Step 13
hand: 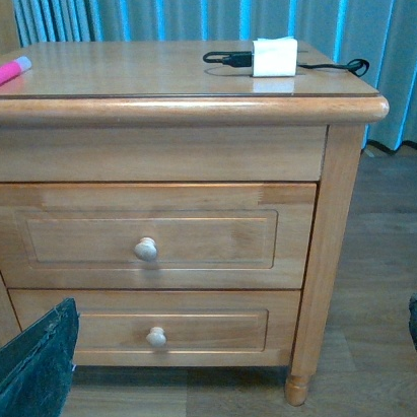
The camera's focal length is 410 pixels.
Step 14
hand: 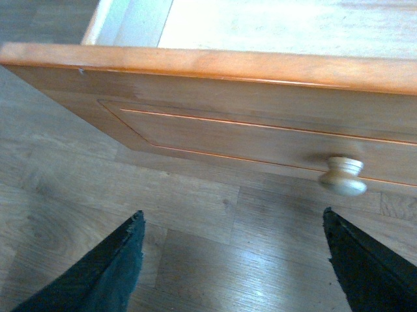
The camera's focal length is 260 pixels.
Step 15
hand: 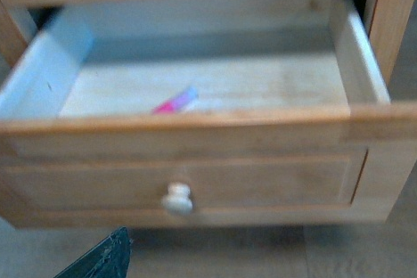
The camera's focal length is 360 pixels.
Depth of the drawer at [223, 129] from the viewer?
252 millimetres.
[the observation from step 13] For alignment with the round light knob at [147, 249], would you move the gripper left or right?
Left.
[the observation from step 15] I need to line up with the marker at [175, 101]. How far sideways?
81 millimetres to the left.
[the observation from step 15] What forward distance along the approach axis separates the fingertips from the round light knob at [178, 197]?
170 millimetres.
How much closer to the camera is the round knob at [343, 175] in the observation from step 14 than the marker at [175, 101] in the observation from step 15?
252 millimetres.
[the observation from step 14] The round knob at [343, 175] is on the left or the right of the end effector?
Right.
